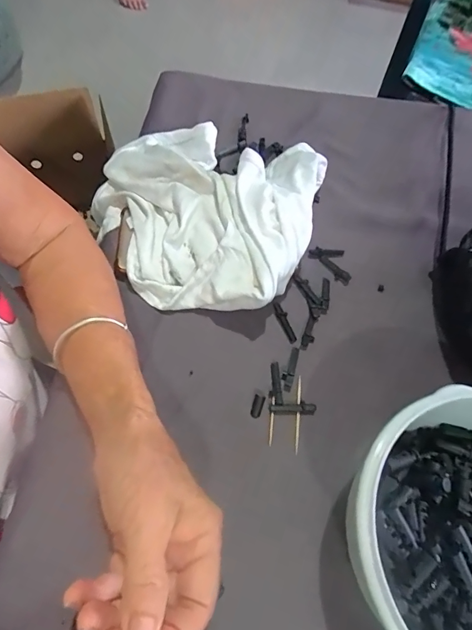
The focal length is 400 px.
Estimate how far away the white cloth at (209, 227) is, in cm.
37.9
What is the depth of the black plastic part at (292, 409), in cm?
31.5
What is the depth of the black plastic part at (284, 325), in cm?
34.9
